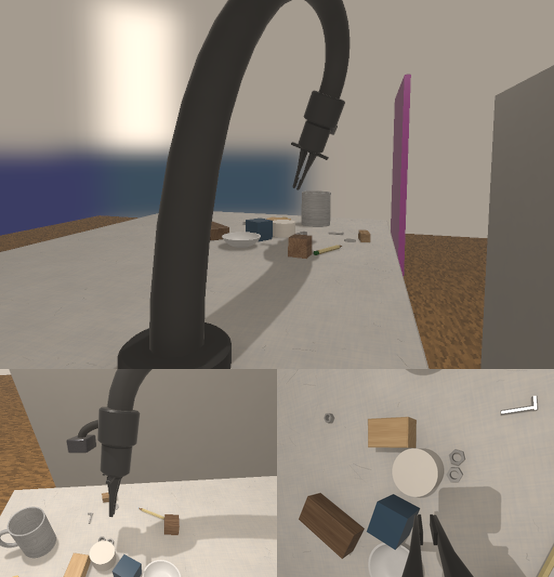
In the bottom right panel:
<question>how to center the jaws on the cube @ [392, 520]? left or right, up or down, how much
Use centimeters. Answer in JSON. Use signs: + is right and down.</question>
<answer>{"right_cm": -3.1, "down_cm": 4.0}</answer>
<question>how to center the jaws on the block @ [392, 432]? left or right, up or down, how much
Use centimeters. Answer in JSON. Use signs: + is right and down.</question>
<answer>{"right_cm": -3.1, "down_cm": -5.8}</answer>
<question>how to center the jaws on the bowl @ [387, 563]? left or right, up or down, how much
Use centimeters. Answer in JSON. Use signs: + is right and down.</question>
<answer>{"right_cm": -4.2, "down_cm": 12.2}</answer>
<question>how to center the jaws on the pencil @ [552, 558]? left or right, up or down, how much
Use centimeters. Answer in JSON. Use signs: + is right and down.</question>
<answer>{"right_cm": 13.2, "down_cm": 6.6}</answer>
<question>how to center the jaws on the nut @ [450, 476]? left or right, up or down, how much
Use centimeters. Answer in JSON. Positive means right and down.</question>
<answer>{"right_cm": 3.6, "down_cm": -0.7}</answer>
